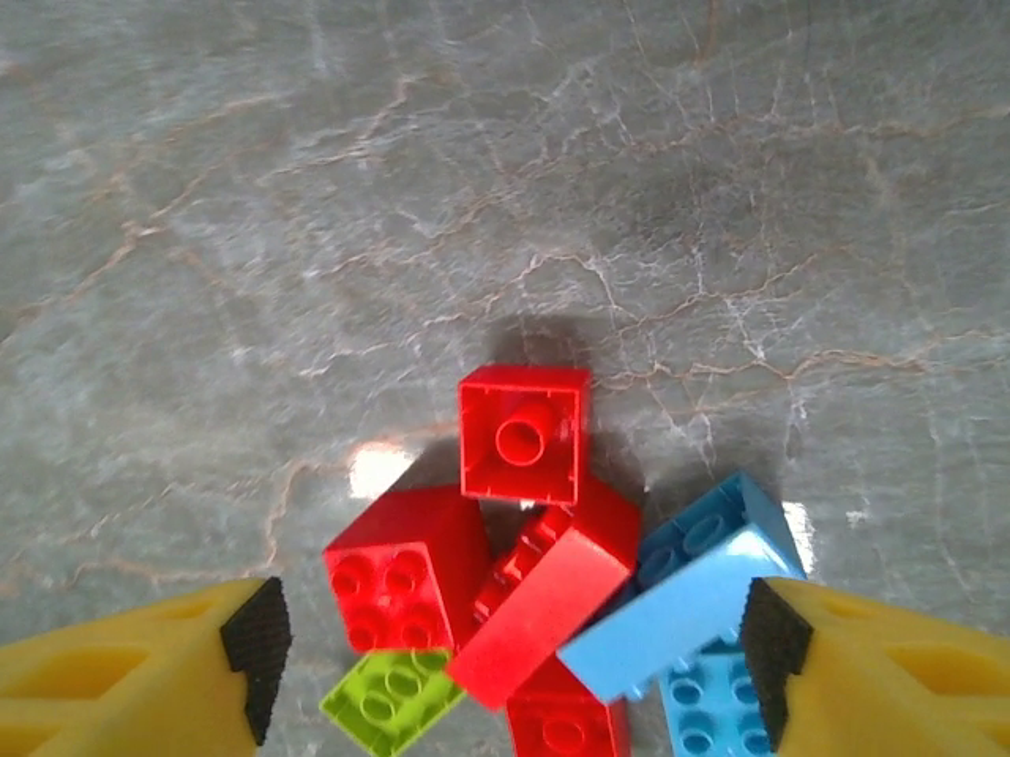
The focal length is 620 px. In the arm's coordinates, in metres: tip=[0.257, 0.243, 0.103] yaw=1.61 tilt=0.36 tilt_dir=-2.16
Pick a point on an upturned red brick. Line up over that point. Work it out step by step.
Upturned red brick: at (523, 434)
Going straight down, the gripper lands at: (596, 438)
Gap right in the picture ≈ -0.019 m
Gap up in the picture ≈ 0.002 m
Picture right, in the arm's axes = (cos(yaw), sin(yaw)) = (cos(1.61), sin(1.61)) = (-0.039, 0.999)
Picture up, in the arm's axes = (-sin(yaw), cos(yaw)) = (-0.999, -0.039)
Move = gap right * picture right + gap up * picture up = -0.019 * (-0.039, 0.999) + 0.002 * (-0.999, -0.039) = (-0.001, -0.019) m
Goal = tip + move = (0.257, 0.243) + (-0.001, -0.019) = (0.256, 0.224) m
Distance to move = sqrt((-0.001)^2 + (-0.019)^2) = 0.019 m
Lined up already (within 0.02 m)? 0.019 < 0.02, so yes
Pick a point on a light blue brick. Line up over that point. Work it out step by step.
Light blue brick: at (695, 592)
Going straight down, the gripper lands at: (596, 438)
Gap right in the picture ≈ 0.028 m
Gap up in the picture ≈ -0.029 m
Picture right, in the arm's axes = (cos(yaw), sin(yaw)) = (cos(1.61), sin(1.61)) = (-0.039, 0.999)
Picture up, in the arm's axes = (-sin(yaw), cos(yaw)) = (-0.999, -0.039)
Move = gap right * picture right + gap up * picture up = 0.028 * (-0.039, 0.999) + (-0.029) * (-0.999, -0.039) = (0.028, 0.029) m
Goal = tip + move = (0.257, 0.243) + (0.028, 0.029) = (0.285, 0.272) m
Distance to move = sqrt(0.028^2 + 0.029^2) = 0.040 m
Lined up already (within 0.02 m)? 0.040 >= 0.02, so no
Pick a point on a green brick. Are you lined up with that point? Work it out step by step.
Green brick: at (395, 694)
Going straight down, the gripper lands at: (596, 438)
Gap right in the picture ≈ -0.063 m
Gap up in the picture ≈ -0.096 m
Picture right, in the arm's axes = (cos(yaw), sin(yaw)) = (cos(1.61), sin(1.61)) = (-0.039, 0.999)
Picture up, in the arm's axes = (-sin(yaw), cos(yaw)) = (-0.999, -0.039)
Move = gap right * picture right + gap up * picture up = -0.063 * (-0.039, 0.999) + (-0.096) * (-0.999, -0.039) = (0.098, -0.059) m
Goal = tip + move = (0.257, 0.243) + (0.098, -0.059) = (0.355, 0.184) m
Distance to move = sqrt(0.098^2 + (-0.059)^2) = 0.114 m
Lined up (within 0.02 m)? 0.114 >= 0.02, so no
